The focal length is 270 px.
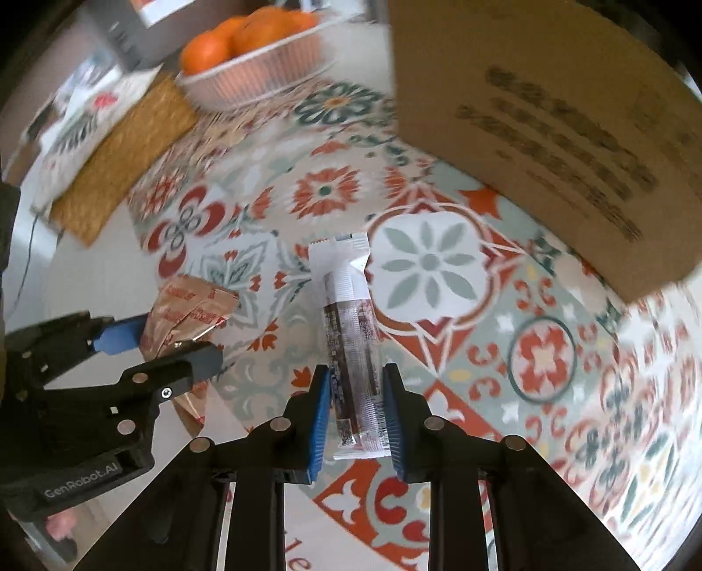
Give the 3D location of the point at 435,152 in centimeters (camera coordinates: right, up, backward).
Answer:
(6.2, 11.5, -17.9)

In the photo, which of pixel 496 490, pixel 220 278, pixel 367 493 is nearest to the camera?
pixel 496 490

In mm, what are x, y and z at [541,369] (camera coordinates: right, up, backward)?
(109, -39, -127)

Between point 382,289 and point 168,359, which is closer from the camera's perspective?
point 168,359

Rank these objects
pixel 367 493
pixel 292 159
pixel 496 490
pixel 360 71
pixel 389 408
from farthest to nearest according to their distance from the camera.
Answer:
pixel 360 71, pixel 292 159, pixel 367 493, pixel 389 408, pixel 496 490

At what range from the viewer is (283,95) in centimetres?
25.5

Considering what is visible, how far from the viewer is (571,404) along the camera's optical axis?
116 millimetres

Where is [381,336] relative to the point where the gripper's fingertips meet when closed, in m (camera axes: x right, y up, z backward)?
(0.014, 0.018, -0.019)

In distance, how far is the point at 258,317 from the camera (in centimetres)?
16.3

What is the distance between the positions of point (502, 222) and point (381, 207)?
8.4 cm

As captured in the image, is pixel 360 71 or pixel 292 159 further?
pixel 360 71

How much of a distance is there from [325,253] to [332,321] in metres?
0.04

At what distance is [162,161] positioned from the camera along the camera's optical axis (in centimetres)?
26.1

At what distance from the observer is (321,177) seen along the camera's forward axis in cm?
19.3

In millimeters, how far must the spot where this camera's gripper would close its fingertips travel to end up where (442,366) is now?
47

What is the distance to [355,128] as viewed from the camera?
208 mm

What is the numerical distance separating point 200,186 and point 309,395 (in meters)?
0.24

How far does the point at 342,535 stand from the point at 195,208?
0.28m

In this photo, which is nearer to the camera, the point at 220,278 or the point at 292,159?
the point at 220,278

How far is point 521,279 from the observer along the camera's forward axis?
0.477 feet

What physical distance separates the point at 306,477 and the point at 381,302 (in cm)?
10.7

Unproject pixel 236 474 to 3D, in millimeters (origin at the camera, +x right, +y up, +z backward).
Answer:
(-33, -47, -58)

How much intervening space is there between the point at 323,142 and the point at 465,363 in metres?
0.21

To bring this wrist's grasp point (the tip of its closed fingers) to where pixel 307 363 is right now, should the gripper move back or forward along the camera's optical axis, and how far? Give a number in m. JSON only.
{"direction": "forward", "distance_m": 0.020}

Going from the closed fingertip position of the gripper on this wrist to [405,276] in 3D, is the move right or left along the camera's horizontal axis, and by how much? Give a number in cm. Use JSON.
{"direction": "right", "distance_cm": 2.8}

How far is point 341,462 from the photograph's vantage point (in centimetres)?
12.9

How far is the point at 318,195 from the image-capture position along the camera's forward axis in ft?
0.61
